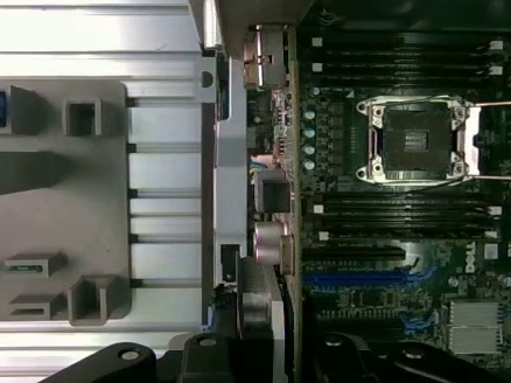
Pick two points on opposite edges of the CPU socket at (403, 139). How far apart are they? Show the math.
True span ≈ 8.0 cm
Opposite edges: (368, 139), (464, 141)
Span in pixels = √((464 − 368)² + (141 − 139)²) = 96 px
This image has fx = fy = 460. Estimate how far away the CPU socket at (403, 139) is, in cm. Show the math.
Depth = focal length × true span ÷ span in pixels = 460 × 8.0 ÷ 96 = 38.3 cm
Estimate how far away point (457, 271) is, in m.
0.390
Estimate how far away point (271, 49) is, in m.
0.126
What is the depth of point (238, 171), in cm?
23.4
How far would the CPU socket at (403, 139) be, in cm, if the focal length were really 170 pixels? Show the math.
Depth = focal length × true span ÷ span in pixels = 170 × 8.0 ÷ 96 = 14.2 cm
